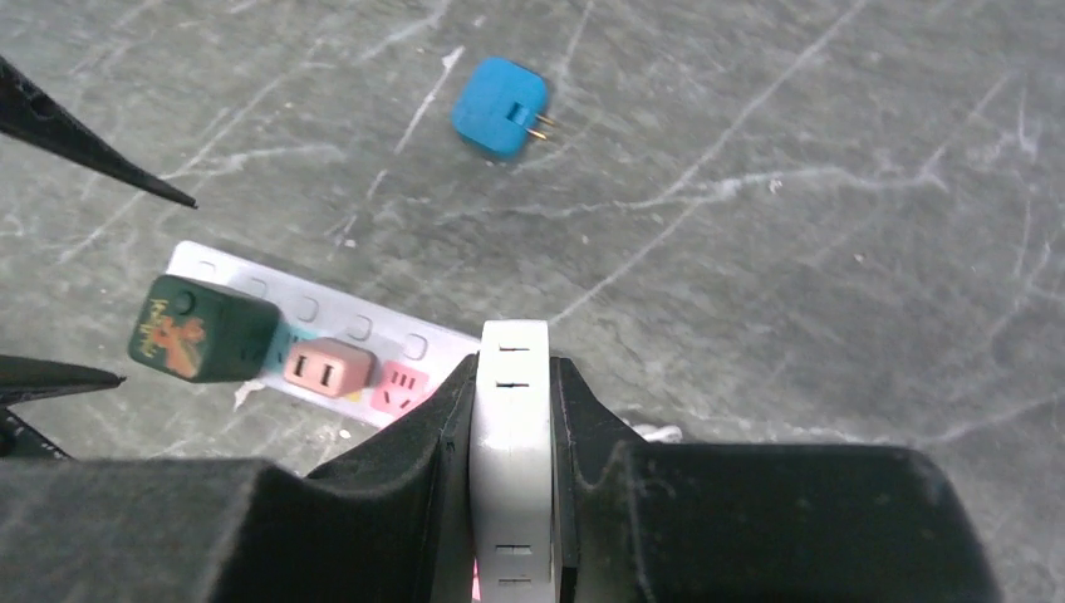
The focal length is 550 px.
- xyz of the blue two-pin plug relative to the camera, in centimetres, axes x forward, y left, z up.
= 40.1, 3.1, 14.4
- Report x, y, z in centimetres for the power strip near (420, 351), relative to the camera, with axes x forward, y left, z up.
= 36.9, 8.3, -3.5
